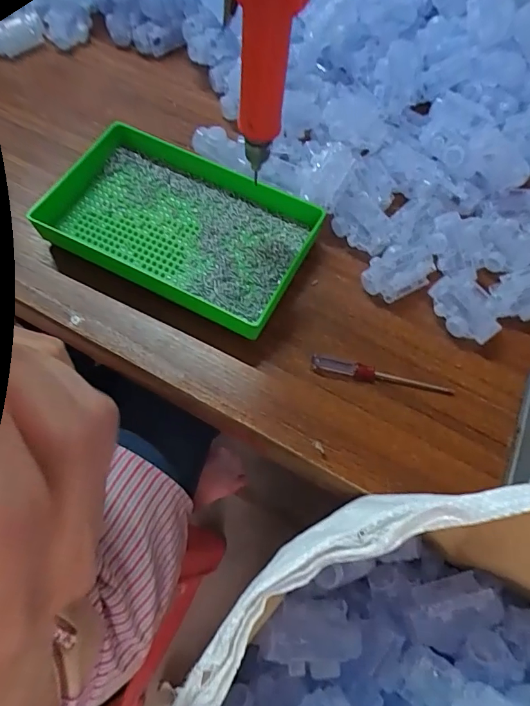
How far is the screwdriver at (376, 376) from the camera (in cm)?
41.9
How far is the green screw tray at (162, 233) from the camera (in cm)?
47.0
